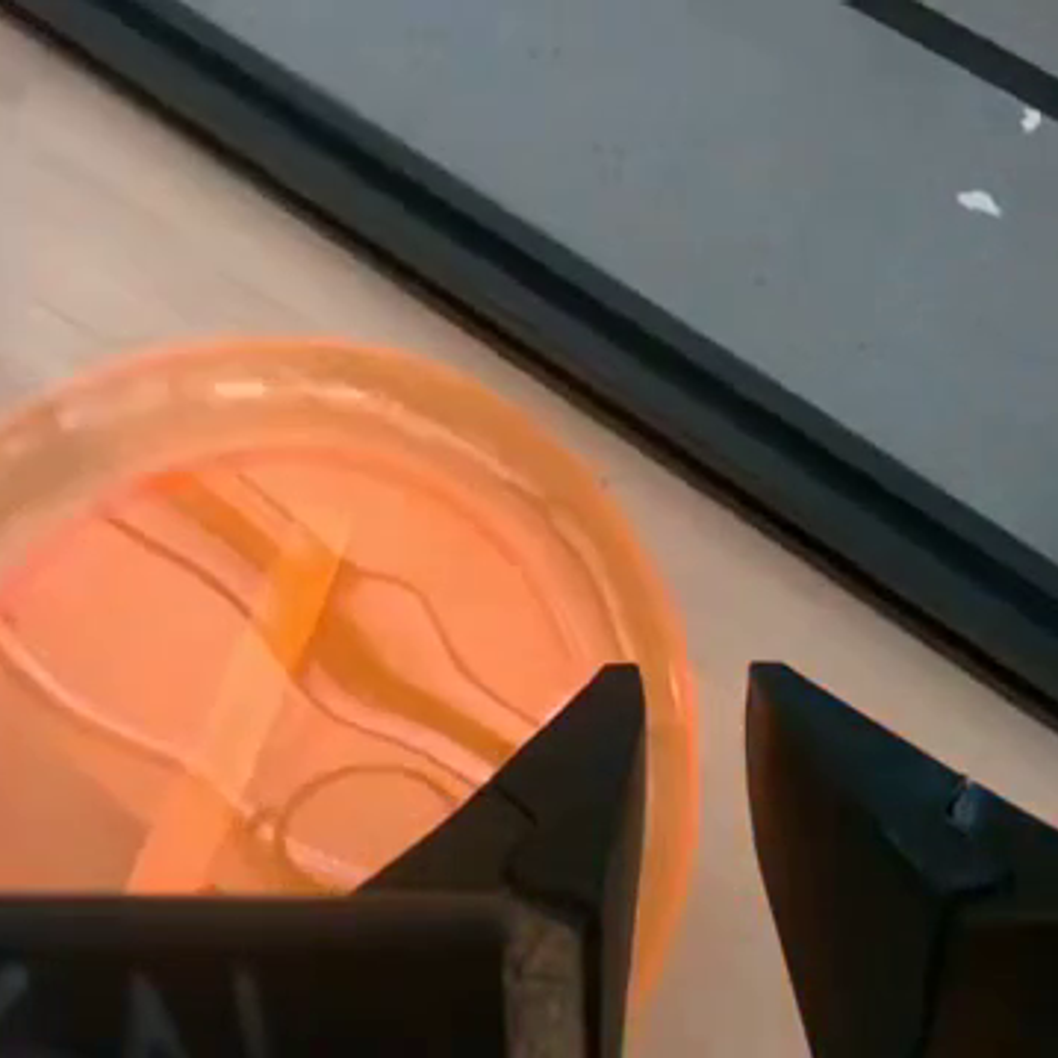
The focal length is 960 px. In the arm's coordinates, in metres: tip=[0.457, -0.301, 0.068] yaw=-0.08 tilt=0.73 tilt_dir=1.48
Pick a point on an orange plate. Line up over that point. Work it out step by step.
Orange plate: at (213, 708)
Where the gripper would land: (652, 772)
Error right in the picture ≈ -0.080 m
Error up in the picture ≈ 0.012 m
Picture right, in the arm's axes = (cos(yaw), sin(yaw)) = (cos(-0.08), sin(-0.08)) = (0.997, -0.080)
Picture up, in the arm's axes = (-sin(yaw), cos(yaw)) = (0.080, 0.997)
Move = error right × picture right + error up × picture up = -0.080 × (0.997, -0.080) + 0.012 × (0.080, 0.997) = (-0.079, 0.018) m
New position = tip + move = (0.457, -0.301) + (-0.079, 0.018) = (0.378, -0.283) m
Distance to move = √((-0.079)² + 0.018²) = 0.081 m
Lined up before the move (within 0.02 m)? 0.081 ≥ 0.02, so no
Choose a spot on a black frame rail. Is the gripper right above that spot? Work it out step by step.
Black frame rail: at (829, 487)
Where the gripper would land: (652, 772)
Error right in the picture ≈ 0.034 m
Error up in the picture ≈ 0.053 m
Picture right, in the arm's axes = (cos(yaw), sin(yaw)) = (cos(-0.08), sin(-0.08)) = (0.997, -0.080)
Picture up, in the arm's axes = (-sin(yaw), cos(yaw)) = (0.080, 0.997)
Move = error right × picture right + error up × picture up = 0.034 × (0.997, -0.080) + 0.053 × (0.080, 0.997) = (0.038, 0.050) m
New position = tip + move = (0.457, -0.301) + (0.038, 0.050) = (0.495, -0.251) m
Distance to move = √(0.038² + 0.050²) = 0.063 m
Lined up (within 0.02 m)? 0.063 ≥ 0.02, so no
